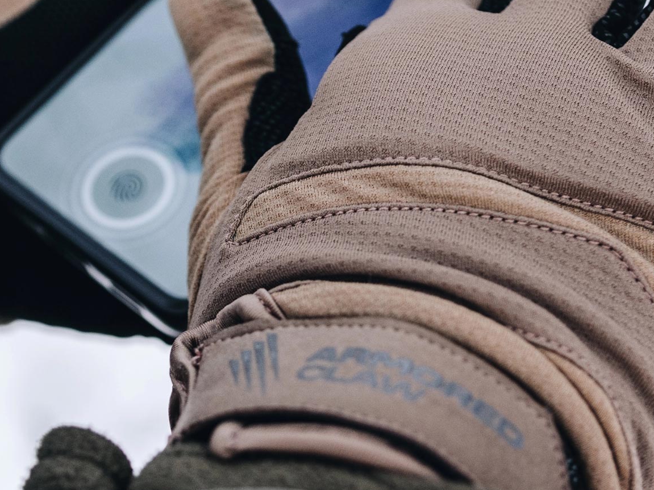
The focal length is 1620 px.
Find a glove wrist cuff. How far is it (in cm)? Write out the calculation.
Pixel: (371, 405)
Edge pixels: (175, 362), (564, 444)
Span in the image = sqrt((564 - 175)^2 + (444 - 362)^2) = 398 px
Actual span: about 7.9 cm
Distance from the camera = focal length * actual span / span in the image = 1620 * 7.9 / 398 = 32.2 cm
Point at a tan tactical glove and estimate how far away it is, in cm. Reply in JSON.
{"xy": [523, 189], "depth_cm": 36.5}
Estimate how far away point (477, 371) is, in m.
0.33
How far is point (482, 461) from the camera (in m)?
0.32
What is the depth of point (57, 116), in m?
0.52
